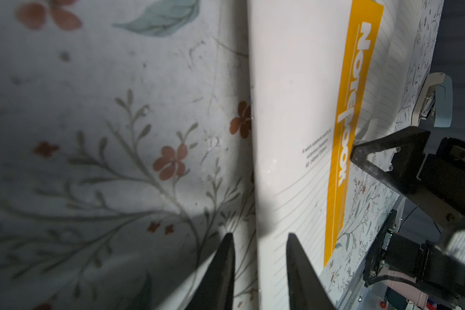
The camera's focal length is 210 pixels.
After a vertical cut through the gripper's center, which piece, left or right, should I keep to get rid of the orange strip?
[a] right
[b] left
[b]

If this photo were mirrored left to right, would the notebook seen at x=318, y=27 end up on the left half?
[a] yes
[b] no
[a]

